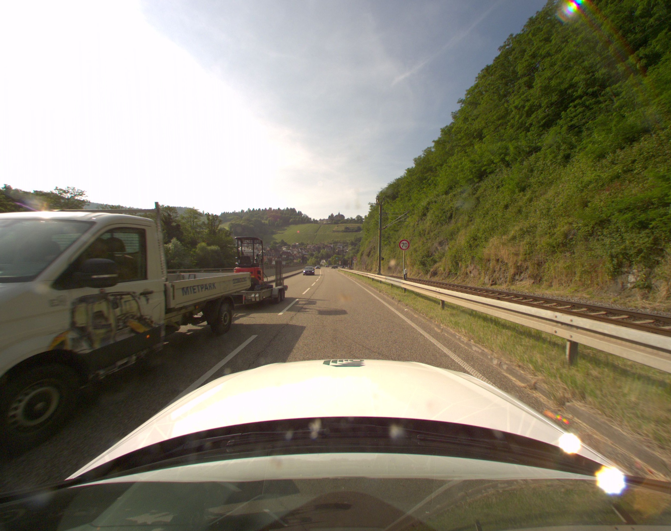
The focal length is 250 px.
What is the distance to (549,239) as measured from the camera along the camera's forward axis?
1465 centimetres

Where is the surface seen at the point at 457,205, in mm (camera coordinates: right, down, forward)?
(14918, -7285, 31902)

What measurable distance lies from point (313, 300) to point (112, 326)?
821 cm

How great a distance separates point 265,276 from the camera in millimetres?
11161

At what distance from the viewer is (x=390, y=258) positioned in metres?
48.5

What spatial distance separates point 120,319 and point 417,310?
6739mm

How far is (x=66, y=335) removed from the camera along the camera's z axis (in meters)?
2.74

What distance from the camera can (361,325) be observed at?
6.31m

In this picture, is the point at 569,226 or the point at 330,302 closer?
the point at 330,302

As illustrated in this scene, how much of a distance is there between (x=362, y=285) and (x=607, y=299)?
512 inches

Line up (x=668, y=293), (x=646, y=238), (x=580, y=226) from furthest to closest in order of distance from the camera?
(x=580, y=226) > (x=646, y=238) > (x=668, y=293)

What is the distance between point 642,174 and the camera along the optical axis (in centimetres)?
1099

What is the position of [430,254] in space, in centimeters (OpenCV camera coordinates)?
(1168, -116, 3234)

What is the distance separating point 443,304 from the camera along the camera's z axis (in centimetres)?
723

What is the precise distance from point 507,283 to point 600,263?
5853mm

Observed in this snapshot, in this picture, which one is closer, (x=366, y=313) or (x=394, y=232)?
(x=366, y=313)

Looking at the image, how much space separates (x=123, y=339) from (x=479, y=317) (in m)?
6.31

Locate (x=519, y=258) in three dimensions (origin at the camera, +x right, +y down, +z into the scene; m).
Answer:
(11.71, -0.36, 16.38)

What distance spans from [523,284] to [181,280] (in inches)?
731

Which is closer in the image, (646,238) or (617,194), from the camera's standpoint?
(646,238)

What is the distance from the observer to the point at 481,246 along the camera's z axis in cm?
2049

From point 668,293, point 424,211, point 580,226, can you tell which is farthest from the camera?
point 424,211

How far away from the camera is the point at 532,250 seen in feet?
51.9
